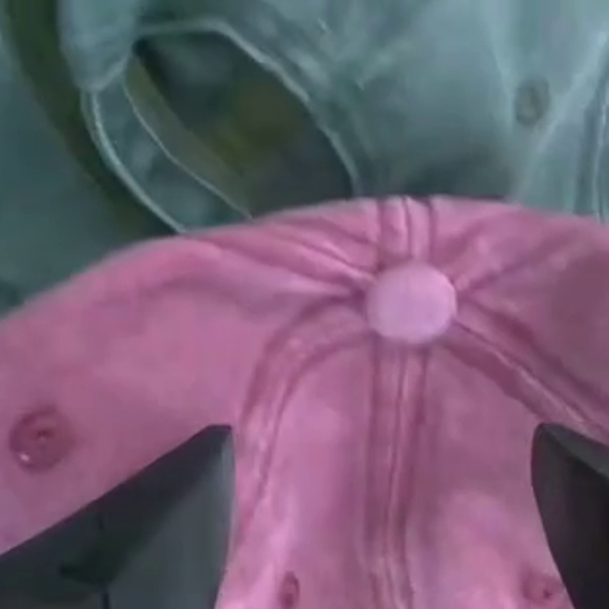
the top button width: 1.6cm
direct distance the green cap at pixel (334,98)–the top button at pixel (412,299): 5.1cm
